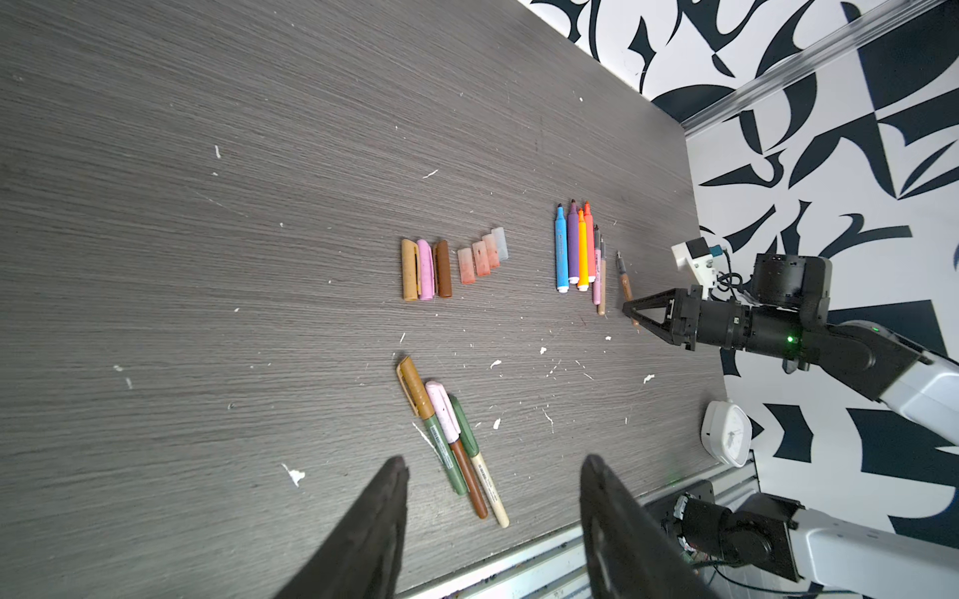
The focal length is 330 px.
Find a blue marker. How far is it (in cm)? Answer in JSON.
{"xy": [561, 219], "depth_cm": 47.7}
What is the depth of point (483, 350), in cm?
37.7
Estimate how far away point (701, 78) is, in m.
0.74
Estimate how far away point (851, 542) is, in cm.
35.9
